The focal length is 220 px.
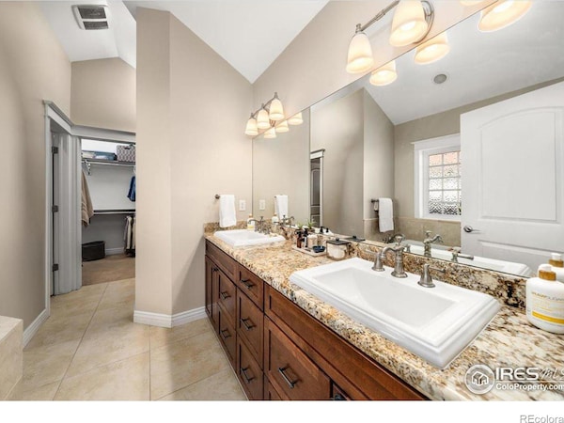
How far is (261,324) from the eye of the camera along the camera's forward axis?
3.50ft

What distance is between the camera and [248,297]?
1.21 meters

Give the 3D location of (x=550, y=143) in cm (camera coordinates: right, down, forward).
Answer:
(85, -22, 71)

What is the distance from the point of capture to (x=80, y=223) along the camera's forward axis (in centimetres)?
275

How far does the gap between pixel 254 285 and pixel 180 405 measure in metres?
0.55

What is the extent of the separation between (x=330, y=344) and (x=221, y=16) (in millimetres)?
2469

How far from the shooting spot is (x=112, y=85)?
9.63ft

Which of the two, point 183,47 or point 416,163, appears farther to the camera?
point 183,47

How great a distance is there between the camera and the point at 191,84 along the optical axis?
2.06 meters

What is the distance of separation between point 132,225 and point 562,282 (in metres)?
5.11

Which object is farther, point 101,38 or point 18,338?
point 101,38

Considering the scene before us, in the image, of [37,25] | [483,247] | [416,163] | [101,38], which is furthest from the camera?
[101,38]

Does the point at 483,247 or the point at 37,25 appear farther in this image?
the point at 37,25

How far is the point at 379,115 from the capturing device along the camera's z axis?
47.5 inches

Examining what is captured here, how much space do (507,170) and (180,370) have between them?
80.4 inches

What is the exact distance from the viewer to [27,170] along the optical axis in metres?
1.78

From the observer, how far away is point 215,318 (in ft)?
6.00

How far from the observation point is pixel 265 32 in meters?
1.89

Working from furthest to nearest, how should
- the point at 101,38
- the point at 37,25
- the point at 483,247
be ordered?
1. the point at 101,38
2. the point at 37,25
3. the point at 483,247

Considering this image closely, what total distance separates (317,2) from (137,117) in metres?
1.68

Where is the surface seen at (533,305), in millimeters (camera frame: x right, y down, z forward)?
(713, 265, 642)

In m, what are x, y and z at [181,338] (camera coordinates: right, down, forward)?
(-0.84, 1.06, 1.84)

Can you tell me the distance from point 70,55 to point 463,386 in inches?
164
